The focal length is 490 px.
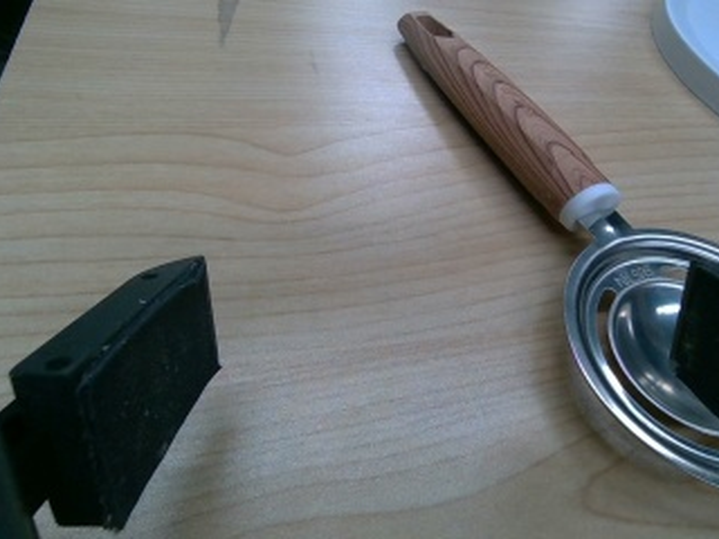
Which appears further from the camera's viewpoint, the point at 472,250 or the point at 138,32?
the point at 138,32

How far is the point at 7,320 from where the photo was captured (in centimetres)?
12.1

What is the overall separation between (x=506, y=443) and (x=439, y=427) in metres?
0.016

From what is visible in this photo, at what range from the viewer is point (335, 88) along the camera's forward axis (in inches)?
7.32

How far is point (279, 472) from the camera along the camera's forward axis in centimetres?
10.4

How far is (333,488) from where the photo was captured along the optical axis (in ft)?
0.339

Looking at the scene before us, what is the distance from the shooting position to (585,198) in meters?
0.136

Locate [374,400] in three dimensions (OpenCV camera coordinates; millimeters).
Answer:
(4, 31, 115)

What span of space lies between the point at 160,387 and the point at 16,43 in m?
0.175

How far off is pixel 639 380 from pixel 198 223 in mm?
123

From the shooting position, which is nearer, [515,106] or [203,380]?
[203,380]

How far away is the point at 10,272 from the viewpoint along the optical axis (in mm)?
128

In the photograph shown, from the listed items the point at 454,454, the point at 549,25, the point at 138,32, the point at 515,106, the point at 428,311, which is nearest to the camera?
the point at 454,454

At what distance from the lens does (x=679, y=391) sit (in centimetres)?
11.1

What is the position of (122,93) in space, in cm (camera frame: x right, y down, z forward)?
(-8.1, -6.1, 17.3)

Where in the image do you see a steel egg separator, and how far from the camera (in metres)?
(659, 337), 0.117 metres

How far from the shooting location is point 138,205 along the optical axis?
0.473ft

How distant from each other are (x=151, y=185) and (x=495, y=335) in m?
0.109
